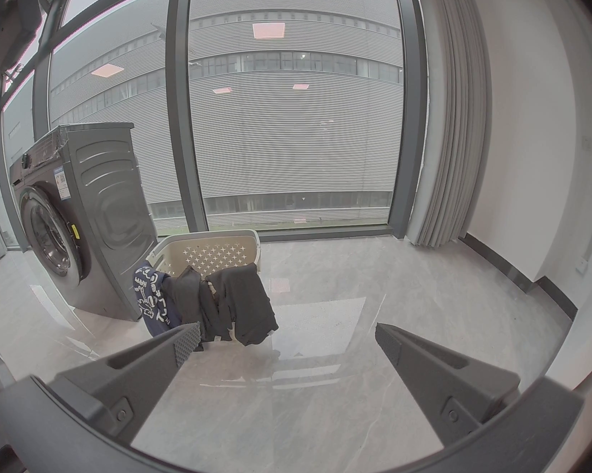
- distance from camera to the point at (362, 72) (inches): 36.4
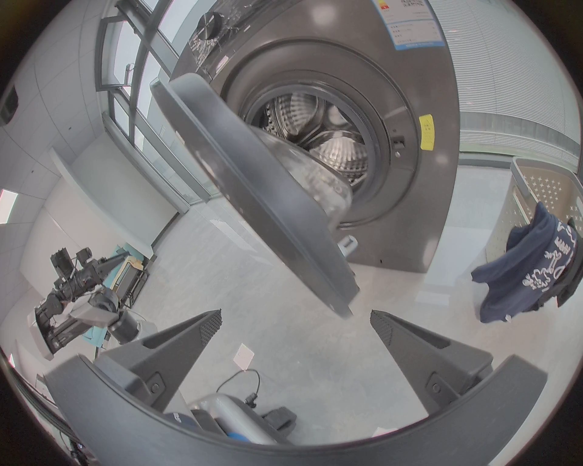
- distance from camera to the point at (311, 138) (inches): 22.4
